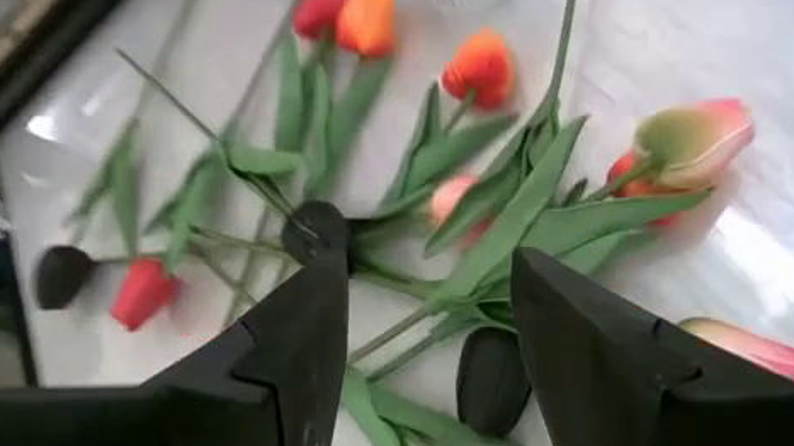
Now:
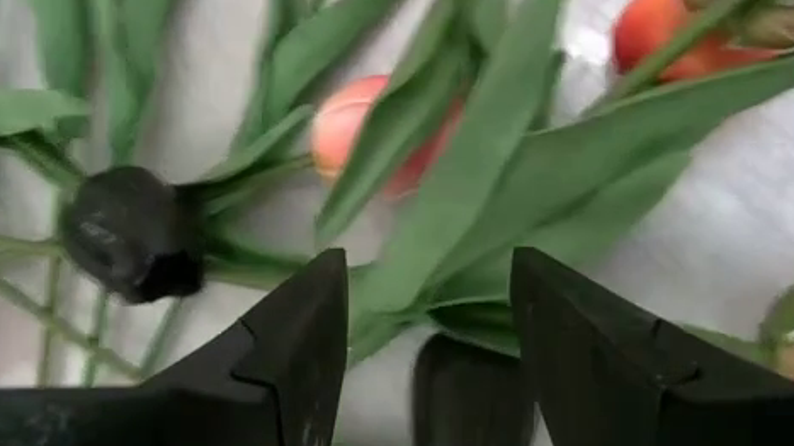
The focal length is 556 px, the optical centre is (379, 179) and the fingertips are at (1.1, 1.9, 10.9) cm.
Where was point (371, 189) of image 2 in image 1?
[454, 238]
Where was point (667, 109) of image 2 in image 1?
[618, 210]
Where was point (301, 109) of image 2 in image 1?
[427, 187]
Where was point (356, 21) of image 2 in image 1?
[467, 144]
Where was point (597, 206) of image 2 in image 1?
[574, 256]
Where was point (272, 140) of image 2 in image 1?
[407, 201]
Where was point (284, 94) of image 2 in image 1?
[418, 178]
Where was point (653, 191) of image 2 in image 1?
[605, 251]
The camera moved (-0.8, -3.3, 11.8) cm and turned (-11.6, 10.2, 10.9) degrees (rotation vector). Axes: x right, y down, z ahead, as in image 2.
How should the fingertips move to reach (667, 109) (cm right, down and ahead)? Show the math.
Same point in image 1: (618, 210)
Lens distortion: small
Without the rotation = (618, 210) rotated by (11.6, -10.2, -10.9) degrees = (502, 64)
Disparity in x = 502 − 667 = -165 px
Pixels from centre = 502 − 379 = 123 px
Depth = (focal length × move right − pixels from centre × move ahead) ÷ disparity = (556 × (-0.8) − 123 × 11.8) ÷ (-165) = (-444.8 − 1451.4) ÷ (-165) = -1896.2 ÷ (-165) = 11.5 cm
Right of the camera = (x − centre x) × depth ÷ focal length = (667 − 379) × 11.5 ÷ 556 = 6.0 cm
Down from the camera = (y − centre y) × depth ÷ focal length = (109 − 179) × 11.5 ÷ 556 = -1.4 cm
Offset = (right, down, depth) − fingertips = (6.0, -1.4, 11.5) − (1.1, 1.9, 10.9) = (4.9, -3.3, 0.6) cm
If I closed now, would that point be between the fingertips? no
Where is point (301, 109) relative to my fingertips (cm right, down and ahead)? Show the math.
Same point in image 1: (427, 187)
Lens distortion: small
Without the rotation = (427, 187) rotated by (11.6, -10.2, -10.9) degrees = (318, 74)
Disparity in y = 74 − 109 = -35 px
Pixels from centre = 74 − 179 = -105 px
Depth = (focal length × move down − pixels from centre × move ahead) ÷ disparity = (556 × (-3.3) − (-105) × 11.8) ÷ (-35) = (-1834.8 − (-1239)) ÷ (-35) = -595.8 ÷ (-35) = 17.0 cm
Right of the camera = (x − centre x) × depth ÷ focal length = (301 − 379) × 17.0 ÷ 556 = -2.4 cm
Down from the camera = (y − centre y) × depth ÷ focal length = (109 − 179) × 17.0 ÷ 556 = -2.1 cm
Offset = (right, down, depth) − fingertips = (-2.4, -2.1, 17.0) − (1.1, 1.9, 10.9) = (-3.5, -4.0, 6.1) cm
If I closed now, would that point be between the fingertips? no
